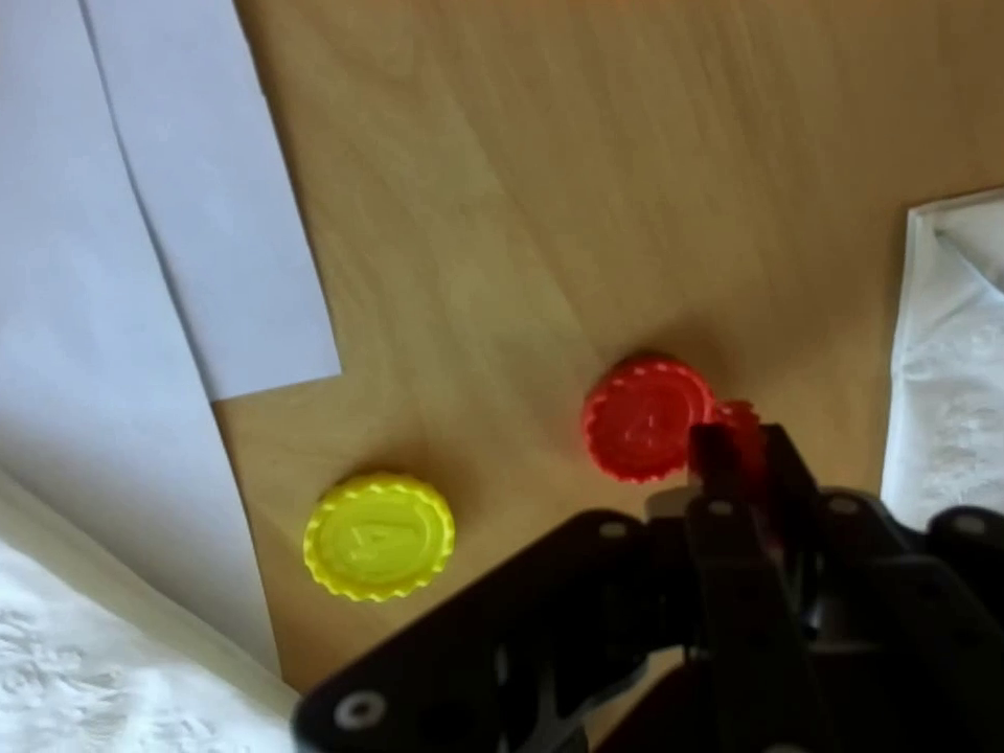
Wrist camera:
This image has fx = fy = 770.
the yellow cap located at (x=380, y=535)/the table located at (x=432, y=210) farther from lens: The yellow cap.
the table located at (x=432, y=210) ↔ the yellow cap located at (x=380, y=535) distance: 7.1 centimeters.
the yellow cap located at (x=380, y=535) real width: 3.1 centimeters.
